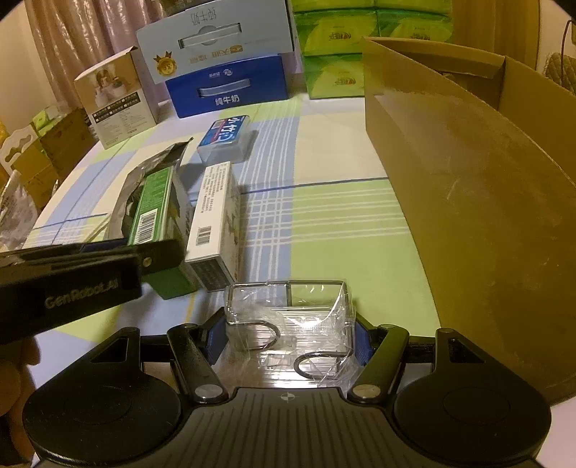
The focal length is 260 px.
Operator: the depth at the large open brown cardboard carton near column 478, row 186?
Robot: 9.0 cm
Operator: What's the distance to the spot at pixel column 127, row 201 from the camera position?
Robot: 20.2 cm
Operator: What distance separates the spot at pixel column 283, row 108 from the camera?
Robot: 40.3 cm
Operator: Estimate how far from the lens the spot at pixel column 110, row 193 is.
Robot: 33.1 cm
